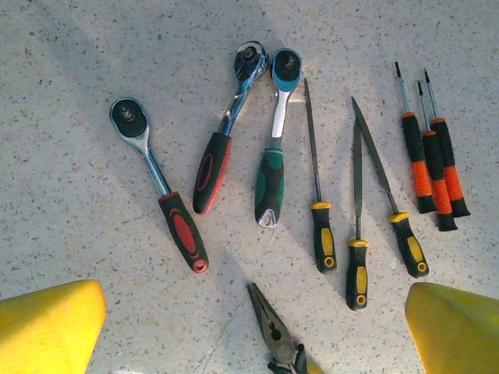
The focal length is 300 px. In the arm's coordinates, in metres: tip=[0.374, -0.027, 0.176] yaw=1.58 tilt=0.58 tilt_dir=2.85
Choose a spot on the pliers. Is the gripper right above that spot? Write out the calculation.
Pliers: pixel (276, 335)
Where the gripper would land: (217, 243)
Error right in the image ~ 0.050 m
Error up in the image ~ -0.076 m
Image right, in the arm's axes = (cos(yaw), sin(yaw)) = (cos(1.58), sin(1.58)) = (-0.009, 1.000)
Image up, in the arm's axes = (-sin(yaw), cos(yaw)) = (-1.000, -0.009)
Move = error right * image right + error up * image up = 0.050 * (-0.009, 1.000) + (-0.076) * (-1.000, -0.009) = (0.076, 0.051) m
Goal = tip + move = (0.374, -0.027) + (0.076, 0.051) = (0.450, 0.024) m
Distance to move = sqrt(0.076**2 + 0.051**2) = 0.092 m
Lined up (within 0.02 m)? 0.092 >= 0.02, so no
